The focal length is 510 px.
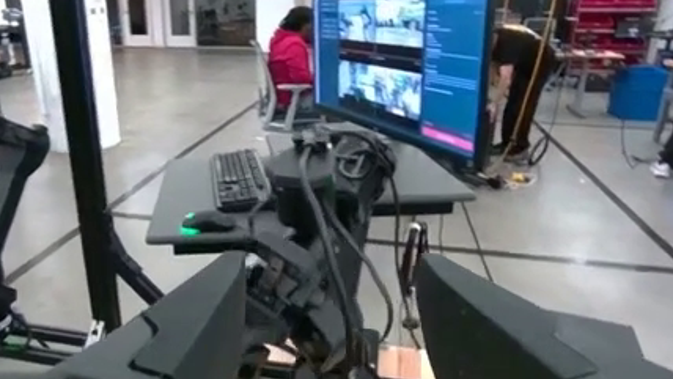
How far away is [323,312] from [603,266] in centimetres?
303.9

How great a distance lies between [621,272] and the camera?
301.7 centimetres

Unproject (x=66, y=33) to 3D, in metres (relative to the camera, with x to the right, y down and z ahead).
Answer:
(-0.338, -0.195, 0.604)

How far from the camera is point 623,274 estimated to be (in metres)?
3.00

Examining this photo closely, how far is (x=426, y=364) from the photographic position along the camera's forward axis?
0.87 metres

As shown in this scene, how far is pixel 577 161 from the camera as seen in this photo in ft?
15.79

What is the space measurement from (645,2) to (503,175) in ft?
9.49

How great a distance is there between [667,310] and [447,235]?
1.17 meters

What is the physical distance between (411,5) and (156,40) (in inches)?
201.43

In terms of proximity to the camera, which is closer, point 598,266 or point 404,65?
point 404,65

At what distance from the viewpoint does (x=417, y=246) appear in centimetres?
168.3

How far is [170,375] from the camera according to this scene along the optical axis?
2.32 inches

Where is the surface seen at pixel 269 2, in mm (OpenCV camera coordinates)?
(-747, -2071, 5569)

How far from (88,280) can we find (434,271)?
2.465 ft

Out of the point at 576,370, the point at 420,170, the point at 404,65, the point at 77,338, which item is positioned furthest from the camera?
the point at 420,170

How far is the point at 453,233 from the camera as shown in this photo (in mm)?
3340

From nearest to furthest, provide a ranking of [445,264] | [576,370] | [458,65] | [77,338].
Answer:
[576,370]
[445,264]
[77,338]
[458,65]

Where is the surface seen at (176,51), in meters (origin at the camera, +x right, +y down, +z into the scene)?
(-1.910, -1.654, 5.908)

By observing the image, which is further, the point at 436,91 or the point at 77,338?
the point at 436,91

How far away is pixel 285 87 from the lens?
11.150ft

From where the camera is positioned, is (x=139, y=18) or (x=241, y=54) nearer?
(x=139, y=18)

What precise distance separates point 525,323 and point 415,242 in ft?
5.30

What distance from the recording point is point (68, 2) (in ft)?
1.94
